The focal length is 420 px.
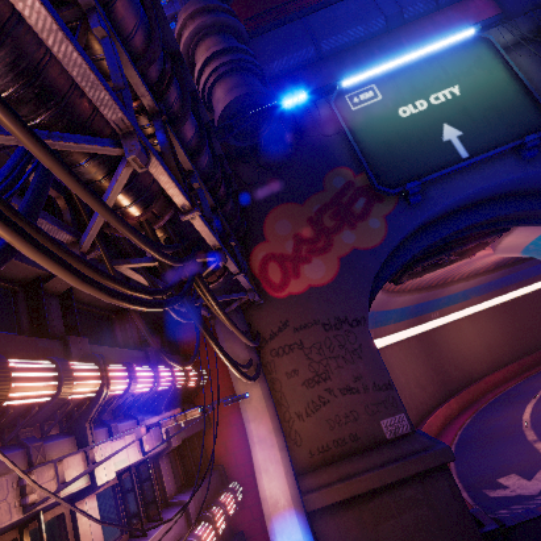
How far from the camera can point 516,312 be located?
55.4 metres

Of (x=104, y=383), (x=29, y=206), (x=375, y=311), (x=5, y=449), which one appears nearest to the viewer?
(x=29, y=206)

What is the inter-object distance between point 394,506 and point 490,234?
14523mm

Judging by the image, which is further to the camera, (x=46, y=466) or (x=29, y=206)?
(x=46, y=466)

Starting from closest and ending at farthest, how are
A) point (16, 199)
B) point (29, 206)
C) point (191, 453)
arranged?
point (29, 206), point (16, 199), point (191, 453)

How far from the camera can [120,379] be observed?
34.7ft

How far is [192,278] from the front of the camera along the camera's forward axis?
7.98 metres

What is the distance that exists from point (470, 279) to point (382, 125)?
36.7 metres

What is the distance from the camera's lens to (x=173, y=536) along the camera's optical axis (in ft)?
38.9

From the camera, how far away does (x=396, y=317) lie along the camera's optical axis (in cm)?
4160

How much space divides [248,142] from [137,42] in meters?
10.4

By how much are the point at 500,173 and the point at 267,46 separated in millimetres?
13547

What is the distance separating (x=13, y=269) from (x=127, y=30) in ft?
18.7

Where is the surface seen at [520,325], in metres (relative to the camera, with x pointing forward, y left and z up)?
(54.80, -29.65, -6.18)

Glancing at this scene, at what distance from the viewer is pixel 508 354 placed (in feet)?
172

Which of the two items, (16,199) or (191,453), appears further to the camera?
(191,453)

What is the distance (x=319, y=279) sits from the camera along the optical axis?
705 inches

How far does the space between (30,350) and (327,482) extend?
11683mm

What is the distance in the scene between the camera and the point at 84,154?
198 inches

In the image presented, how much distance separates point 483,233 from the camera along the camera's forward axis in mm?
23272

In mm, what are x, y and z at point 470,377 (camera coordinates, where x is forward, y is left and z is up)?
(47864, -20597, -10762)

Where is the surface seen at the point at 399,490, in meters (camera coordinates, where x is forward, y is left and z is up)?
(15.65, -4.23, -7.30)

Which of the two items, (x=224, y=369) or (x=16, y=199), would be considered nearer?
(x=16, y=199)
